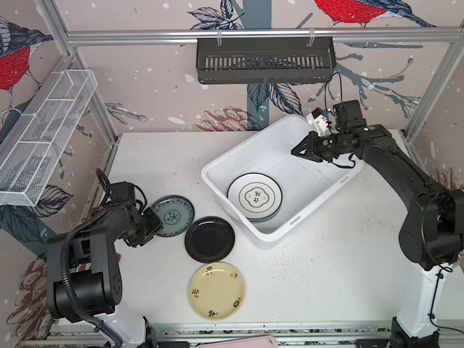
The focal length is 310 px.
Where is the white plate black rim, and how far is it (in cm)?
(258, 196), 102.3 cm
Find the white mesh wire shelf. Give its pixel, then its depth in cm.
(22, 178), 71.5 cm
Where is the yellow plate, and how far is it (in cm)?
(216, 289), 85.1 cm
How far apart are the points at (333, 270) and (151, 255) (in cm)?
53.3
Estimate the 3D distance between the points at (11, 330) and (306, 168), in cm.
95.0
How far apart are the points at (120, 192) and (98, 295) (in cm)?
35.2
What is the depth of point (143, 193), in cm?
83.7
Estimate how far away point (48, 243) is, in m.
0.49
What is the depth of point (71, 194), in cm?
101.2
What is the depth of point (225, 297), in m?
0.84
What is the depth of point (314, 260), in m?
0.91
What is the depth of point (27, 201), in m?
0.65
